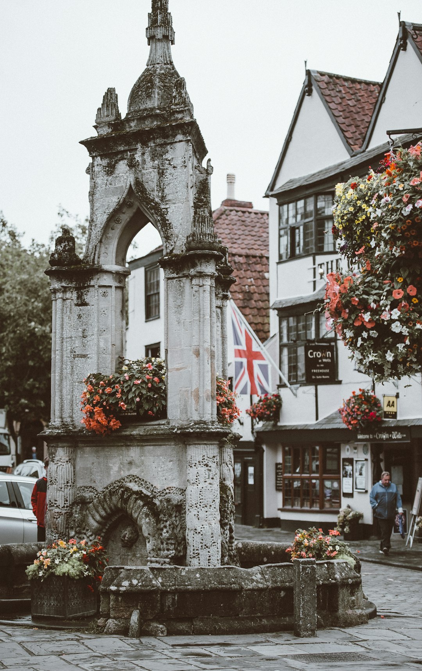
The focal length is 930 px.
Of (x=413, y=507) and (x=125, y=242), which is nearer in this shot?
(x=125, y=242)

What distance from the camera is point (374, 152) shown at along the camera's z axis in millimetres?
24734

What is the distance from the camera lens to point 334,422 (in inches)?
992

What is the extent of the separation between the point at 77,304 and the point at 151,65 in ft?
10.4

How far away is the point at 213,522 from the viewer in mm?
10180

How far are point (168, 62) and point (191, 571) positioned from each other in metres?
6.37

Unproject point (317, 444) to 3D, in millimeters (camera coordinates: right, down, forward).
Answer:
(3027, 3088, 26312)

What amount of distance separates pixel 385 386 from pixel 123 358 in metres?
13.3

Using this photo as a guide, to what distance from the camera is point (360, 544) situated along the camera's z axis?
74.6ft

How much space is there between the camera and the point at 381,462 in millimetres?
24391

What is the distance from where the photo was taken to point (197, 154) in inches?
454

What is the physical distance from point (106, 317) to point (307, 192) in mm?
16768

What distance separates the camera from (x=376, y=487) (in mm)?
20375

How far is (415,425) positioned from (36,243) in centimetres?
2227

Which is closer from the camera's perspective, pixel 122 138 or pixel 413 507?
pixel 122 138

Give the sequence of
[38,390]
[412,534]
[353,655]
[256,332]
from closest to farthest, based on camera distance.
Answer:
1. [353,655]
2. [412,534]
3. [256,332]
4. [38,390]

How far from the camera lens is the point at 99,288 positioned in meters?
11.5

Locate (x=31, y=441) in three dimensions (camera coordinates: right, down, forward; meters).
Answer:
(-10.24, 6.08, 52.91)

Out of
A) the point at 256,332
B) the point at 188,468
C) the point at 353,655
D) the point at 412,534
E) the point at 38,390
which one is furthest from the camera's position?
the point at 38,390

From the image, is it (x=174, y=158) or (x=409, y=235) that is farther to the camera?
(x=174, y=158)

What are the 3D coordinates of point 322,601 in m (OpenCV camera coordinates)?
(1.19, 2.83, 9.87)

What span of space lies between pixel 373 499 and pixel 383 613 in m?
9.21

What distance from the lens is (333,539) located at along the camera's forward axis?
36.4 ft
